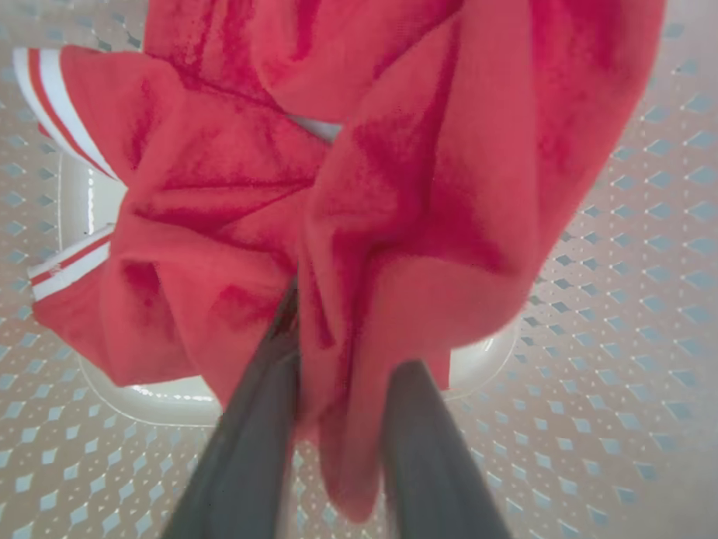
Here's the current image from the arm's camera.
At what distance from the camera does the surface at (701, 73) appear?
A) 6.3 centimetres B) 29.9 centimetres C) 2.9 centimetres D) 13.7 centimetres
D
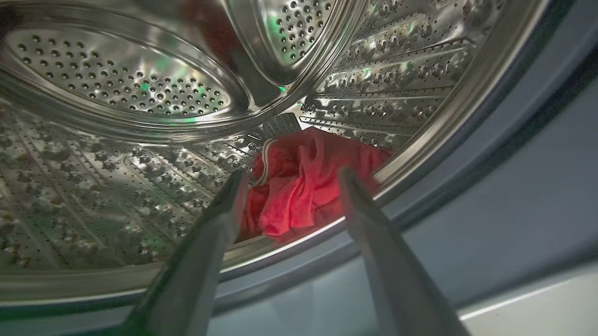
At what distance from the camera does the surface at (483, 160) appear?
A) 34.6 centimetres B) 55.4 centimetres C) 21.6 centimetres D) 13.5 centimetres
D
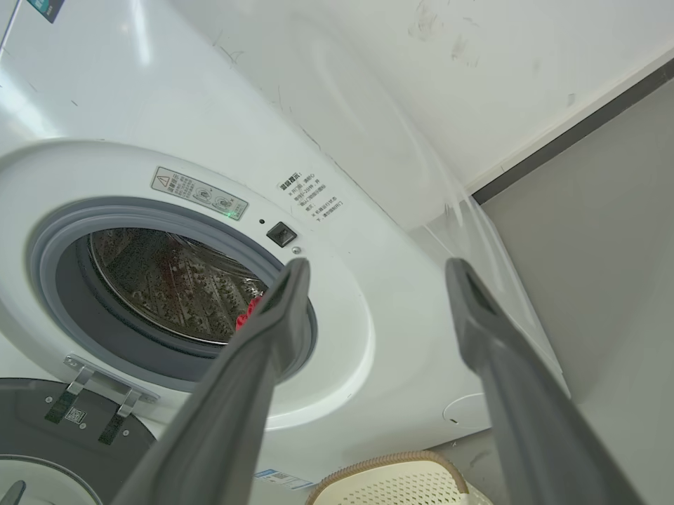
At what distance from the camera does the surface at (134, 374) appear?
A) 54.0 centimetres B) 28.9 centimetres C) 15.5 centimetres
A
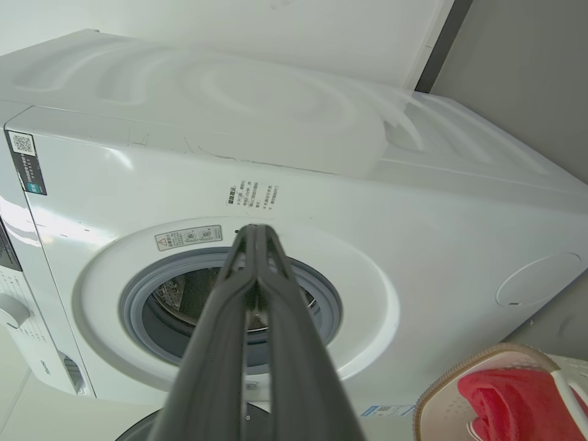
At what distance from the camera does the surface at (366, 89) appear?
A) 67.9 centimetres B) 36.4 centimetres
A
